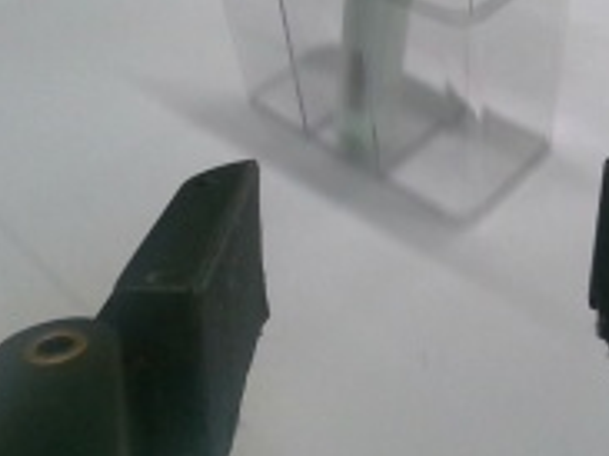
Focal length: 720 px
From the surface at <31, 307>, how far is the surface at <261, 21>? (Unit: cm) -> 13.2 centimeters
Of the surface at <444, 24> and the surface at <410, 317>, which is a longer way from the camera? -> The surface at <410, 317>
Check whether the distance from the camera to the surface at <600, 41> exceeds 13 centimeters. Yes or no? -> Yes
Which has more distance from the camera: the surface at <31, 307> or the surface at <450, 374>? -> The surface at <31, 307>
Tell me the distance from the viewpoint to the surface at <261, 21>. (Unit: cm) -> 27.4 centimeters
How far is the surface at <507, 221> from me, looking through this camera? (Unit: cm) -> 25.2 centimeters
